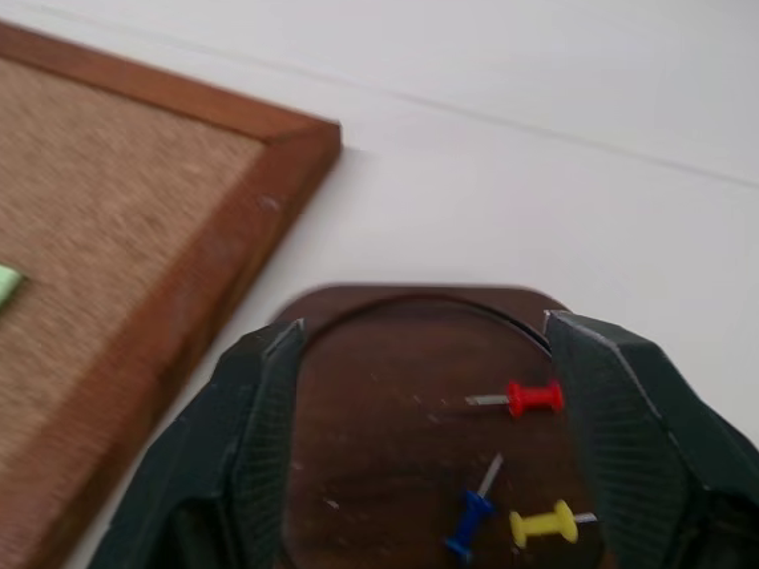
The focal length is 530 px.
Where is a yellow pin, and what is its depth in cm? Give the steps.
Position in the image: (544, 527)
Endpoints: (512, 531), (574, 521)
Size in pixels = sqrt((574 - 512)^2 + (531 - 521)^2) = 63 px
Real size ≈ 1.4 cm
Distance from the camera = focal length * real size / size in pixels = 530 * 1.4 / 63 = 11.8 cm
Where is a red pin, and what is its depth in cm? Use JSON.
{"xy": [531, 395], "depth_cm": 13.5}
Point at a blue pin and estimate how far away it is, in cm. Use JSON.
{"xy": [468, 529], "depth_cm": 12.1}
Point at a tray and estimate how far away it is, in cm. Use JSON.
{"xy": [408, 492], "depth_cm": 12.5}
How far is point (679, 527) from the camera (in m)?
0.063
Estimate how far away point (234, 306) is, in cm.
15.3
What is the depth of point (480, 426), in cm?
13.4
